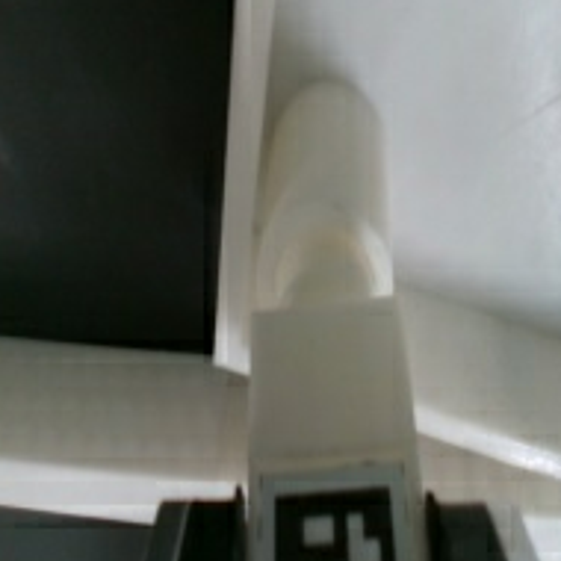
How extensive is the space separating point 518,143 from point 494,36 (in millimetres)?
20

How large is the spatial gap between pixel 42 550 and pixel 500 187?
271 mm

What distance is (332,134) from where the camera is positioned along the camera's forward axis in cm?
10.9

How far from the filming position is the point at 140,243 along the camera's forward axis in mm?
156

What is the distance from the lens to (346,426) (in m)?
0.074

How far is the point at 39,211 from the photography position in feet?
0.511

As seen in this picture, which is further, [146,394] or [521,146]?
[146,394]

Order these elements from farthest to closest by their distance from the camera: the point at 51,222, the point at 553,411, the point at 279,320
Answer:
the point at 51,222 → the point at 553,411 → the point at 279,320

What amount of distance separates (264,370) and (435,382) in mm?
72

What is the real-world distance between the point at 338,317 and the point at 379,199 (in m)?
0.033

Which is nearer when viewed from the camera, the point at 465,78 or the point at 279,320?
the point at 279,320

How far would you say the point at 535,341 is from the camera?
0.469ft

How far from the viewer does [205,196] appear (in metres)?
0.144

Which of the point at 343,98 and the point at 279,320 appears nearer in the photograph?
the point at 279,320

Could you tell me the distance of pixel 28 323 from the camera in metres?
0.183

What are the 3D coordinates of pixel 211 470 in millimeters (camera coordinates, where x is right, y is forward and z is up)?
(-24, 161, -37)

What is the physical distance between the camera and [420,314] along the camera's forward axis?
14.0cm

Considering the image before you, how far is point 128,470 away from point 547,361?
0.451ft

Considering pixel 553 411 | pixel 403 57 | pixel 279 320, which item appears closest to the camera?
pixel 279 320

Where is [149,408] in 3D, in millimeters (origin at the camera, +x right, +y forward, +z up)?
(-47, 169, -26)

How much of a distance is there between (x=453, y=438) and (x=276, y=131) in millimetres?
70

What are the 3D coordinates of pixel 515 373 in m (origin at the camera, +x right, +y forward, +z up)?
(0.070, 0.137, -0.016)

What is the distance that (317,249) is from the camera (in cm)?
10.2
